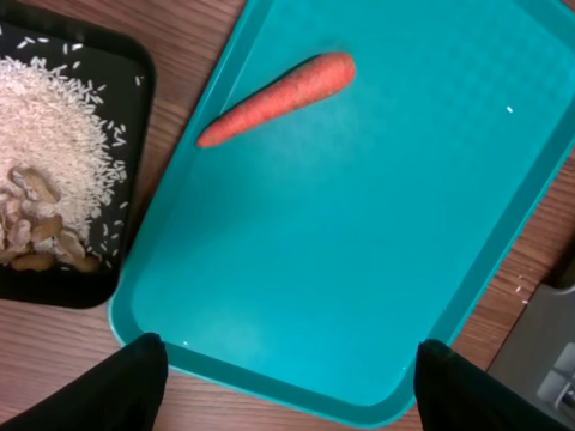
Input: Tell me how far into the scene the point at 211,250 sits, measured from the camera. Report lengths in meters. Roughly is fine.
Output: Roughly 0.32 meters
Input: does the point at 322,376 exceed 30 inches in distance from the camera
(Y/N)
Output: N
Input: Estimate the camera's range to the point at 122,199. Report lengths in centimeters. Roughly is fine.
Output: Roughly 30 centimeters
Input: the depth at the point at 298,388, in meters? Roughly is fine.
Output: Roughly 0.37 meters
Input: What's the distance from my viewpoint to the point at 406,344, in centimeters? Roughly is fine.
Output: Roughly 38 centimeters
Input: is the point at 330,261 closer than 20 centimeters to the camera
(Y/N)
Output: N
